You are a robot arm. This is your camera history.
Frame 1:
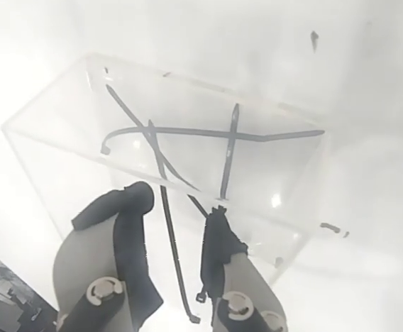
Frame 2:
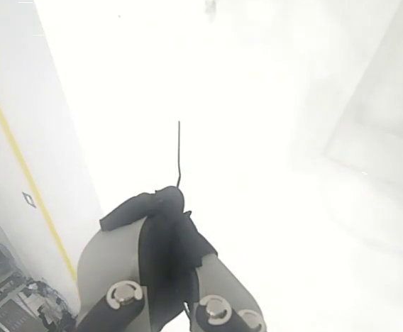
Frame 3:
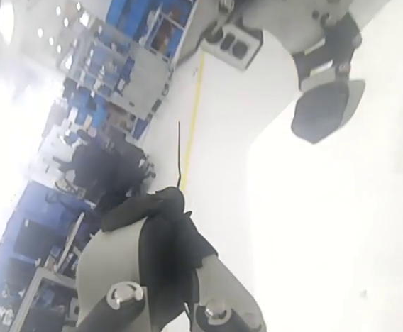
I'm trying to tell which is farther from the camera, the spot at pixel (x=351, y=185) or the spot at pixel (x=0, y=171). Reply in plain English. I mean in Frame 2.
The spot at pixel (x=0, y=171), by depth.

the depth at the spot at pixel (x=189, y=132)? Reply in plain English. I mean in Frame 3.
Depth: 408.2 cm.

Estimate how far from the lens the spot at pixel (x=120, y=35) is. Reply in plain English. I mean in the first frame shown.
Approximately 11.8 cm.

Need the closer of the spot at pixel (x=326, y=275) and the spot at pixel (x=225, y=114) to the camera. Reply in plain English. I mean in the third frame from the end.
That would be the spot at pixel (x=225, y=114).

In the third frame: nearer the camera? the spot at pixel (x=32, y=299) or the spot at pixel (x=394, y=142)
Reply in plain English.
The spot at pixel (x=394, y=142) is closer to the camera.

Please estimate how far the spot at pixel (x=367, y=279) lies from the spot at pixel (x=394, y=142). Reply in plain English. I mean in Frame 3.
Close to 19.3 cm.

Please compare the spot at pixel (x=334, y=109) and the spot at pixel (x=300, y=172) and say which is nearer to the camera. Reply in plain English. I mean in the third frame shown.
It looks like the spot at pixel (x=334, y=109) is nearer.

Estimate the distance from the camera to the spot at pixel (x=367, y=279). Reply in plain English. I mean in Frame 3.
38.1 cm or so.

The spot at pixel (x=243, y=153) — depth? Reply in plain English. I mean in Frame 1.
Approximately 13.2 cm.

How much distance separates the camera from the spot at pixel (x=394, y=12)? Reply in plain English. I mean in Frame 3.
I'd say 62.0 cm.

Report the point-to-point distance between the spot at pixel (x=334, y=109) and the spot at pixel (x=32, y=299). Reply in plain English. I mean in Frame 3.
roughly 334.8 cm

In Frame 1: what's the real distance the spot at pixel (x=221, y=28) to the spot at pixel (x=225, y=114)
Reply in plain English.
That's roughly 2.9 cm.

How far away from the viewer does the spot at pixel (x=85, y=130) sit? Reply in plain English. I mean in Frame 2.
I'd estimate 36.3 cm.

